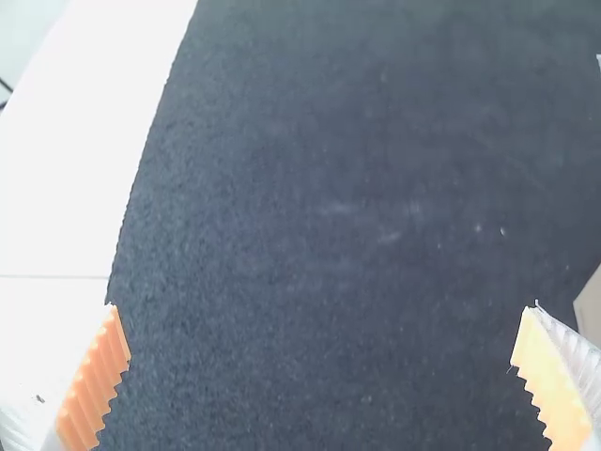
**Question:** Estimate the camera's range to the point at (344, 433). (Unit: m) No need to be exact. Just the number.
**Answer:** 0.31

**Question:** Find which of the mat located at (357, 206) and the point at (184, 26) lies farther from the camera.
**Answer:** point at (184, 26)

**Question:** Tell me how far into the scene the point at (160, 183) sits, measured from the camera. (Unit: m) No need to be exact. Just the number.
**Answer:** 0.43

